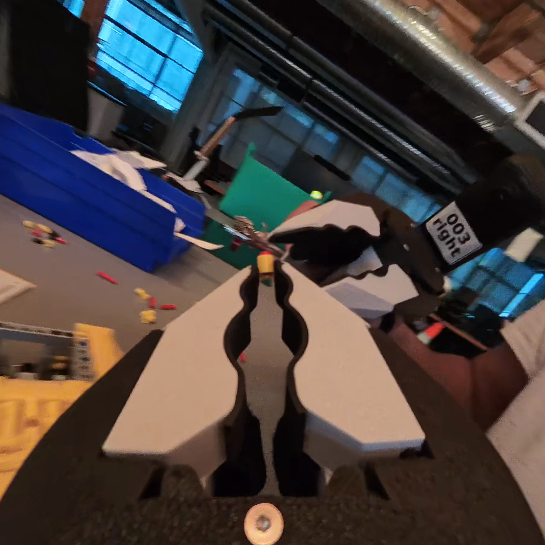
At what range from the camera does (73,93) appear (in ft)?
4.44

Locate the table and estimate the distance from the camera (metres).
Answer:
(71, 287), 0.353 metres

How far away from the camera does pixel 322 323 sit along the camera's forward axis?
9.7 centimetres

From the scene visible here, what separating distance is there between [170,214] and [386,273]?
1.103ft

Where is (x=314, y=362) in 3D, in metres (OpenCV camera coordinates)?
(0.011, 0.023, 0.083)

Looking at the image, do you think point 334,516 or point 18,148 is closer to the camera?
point 334,516

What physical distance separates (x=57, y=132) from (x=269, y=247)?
76.0cm

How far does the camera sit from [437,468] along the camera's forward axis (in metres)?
0.06

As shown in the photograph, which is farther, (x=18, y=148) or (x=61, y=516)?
(x=18, y=148)

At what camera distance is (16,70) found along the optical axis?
104.1 centimetres

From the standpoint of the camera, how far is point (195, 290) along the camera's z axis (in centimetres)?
53.0

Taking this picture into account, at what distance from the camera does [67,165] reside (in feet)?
1.44

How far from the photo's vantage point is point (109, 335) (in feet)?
0.79

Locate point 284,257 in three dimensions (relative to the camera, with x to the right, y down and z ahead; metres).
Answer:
(0.009, -0.010, 0.244)

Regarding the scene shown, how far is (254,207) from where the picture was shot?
4.727ft

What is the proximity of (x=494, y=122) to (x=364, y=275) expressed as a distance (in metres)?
4.24

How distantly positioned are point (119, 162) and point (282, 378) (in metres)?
0.48
